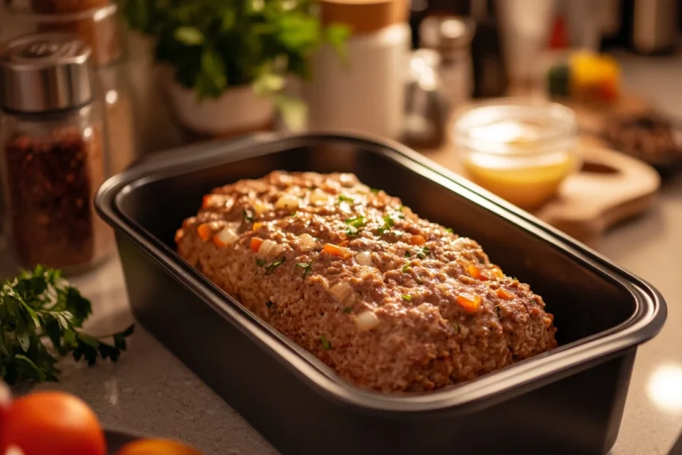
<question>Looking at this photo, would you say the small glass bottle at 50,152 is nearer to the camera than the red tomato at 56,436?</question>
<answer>no</answer>
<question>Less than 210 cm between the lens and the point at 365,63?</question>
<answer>yes</answer>
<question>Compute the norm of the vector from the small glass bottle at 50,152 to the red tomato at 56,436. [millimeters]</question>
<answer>around 280 mm</answer>
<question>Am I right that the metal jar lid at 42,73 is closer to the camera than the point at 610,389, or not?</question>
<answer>no</answer>
